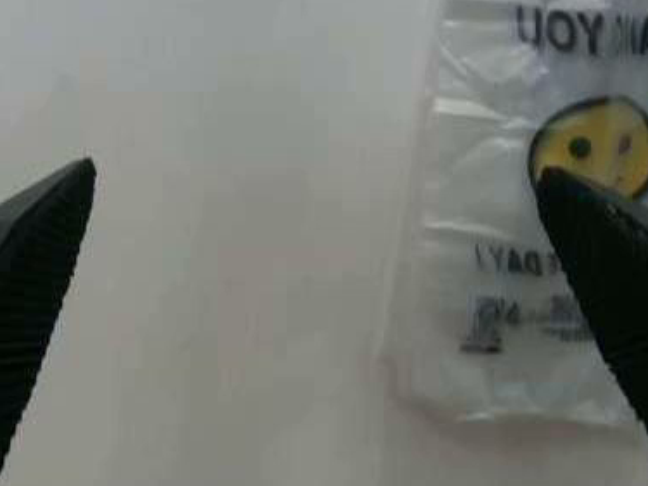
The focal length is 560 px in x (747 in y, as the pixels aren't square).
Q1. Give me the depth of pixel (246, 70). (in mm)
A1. approximately 458 millimeters

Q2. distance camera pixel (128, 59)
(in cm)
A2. approximately 44.4 centimeters

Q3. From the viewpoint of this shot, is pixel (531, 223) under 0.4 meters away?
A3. no

